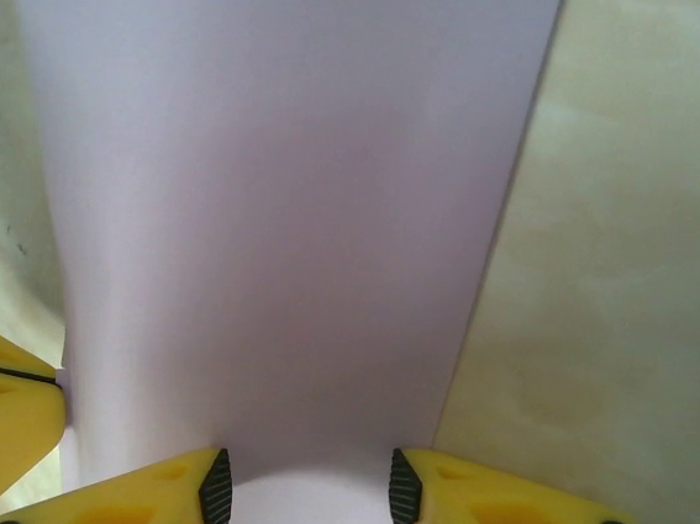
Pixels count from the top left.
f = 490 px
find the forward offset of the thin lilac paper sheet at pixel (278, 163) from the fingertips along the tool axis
2.5 cm
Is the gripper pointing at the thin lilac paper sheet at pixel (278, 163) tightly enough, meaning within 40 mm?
no
